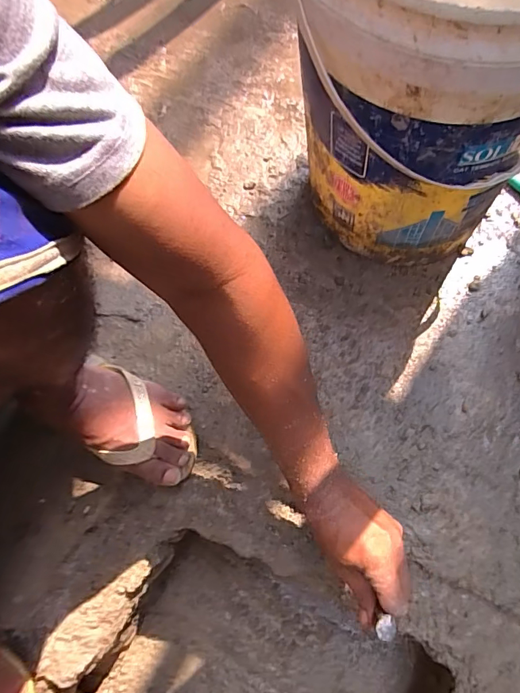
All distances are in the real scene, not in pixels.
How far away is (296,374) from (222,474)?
26.7cm

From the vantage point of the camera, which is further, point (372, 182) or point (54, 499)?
point (54, 499)

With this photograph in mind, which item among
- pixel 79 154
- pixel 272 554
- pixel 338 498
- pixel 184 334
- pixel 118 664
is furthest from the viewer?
pixel 118 664

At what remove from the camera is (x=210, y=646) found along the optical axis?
709mm

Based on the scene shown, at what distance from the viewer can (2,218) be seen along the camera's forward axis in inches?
7.70

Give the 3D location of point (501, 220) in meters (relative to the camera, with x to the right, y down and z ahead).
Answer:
(0.376, -0.194, 0.599)

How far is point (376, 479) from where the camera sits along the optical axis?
0.52 m

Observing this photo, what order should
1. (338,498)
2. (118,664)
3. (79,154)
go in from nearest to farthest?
(79,154) < (338,498) < (118,664)

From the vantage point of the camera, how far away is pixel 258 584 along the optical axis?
0.72 meters

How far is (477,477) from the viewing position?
49.9 cm

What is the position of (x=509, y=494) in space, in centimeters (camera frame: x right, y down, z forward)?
(30.9, 17.9, 48.7)

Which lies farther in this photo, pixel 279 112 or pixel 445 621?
pixel 279 112

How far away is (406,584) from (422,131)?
0.41 m

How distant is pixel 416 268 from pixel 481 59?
33.9cm

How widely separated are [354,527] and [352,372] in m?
0.22

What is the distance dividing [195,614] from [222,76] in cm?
88.1

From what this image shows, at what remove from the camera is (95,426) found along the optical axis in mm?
532

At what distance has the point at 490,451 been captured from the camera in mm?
506

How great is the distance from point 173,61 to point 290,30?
0.708 feet

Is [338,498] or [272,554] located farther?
[272,554]

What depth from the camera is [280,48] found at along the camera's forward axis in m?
0.76

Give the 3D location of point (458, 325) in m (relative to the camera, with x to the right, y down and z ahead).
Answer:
(0.284, -0.029, 0.564)

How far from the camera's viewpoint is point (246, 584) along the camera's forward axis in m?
0.72
